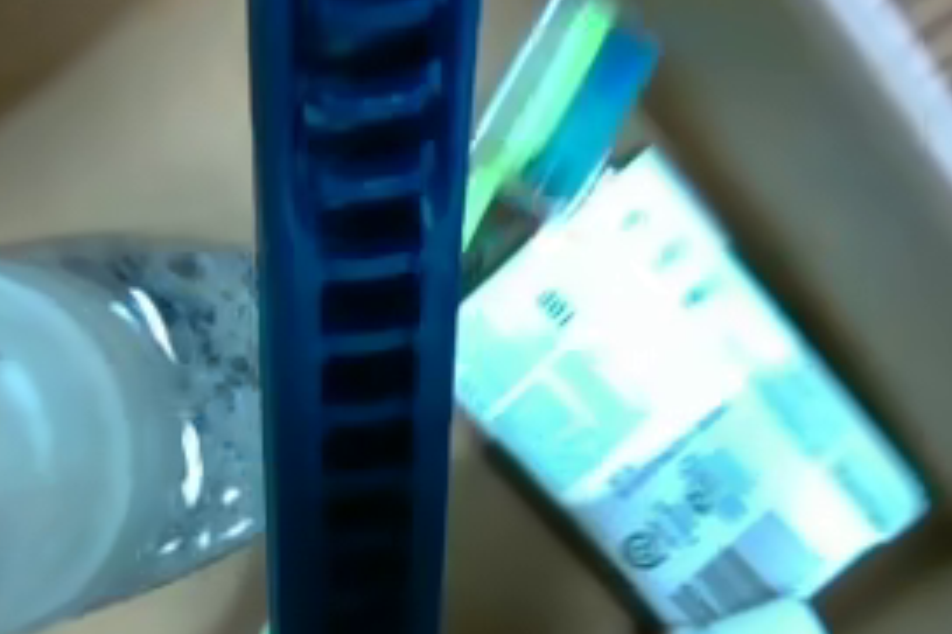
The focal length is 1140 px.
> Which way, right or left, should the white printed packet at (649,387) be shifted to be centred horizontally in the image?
left
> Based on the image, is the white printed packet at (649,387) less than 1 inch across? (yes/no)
no
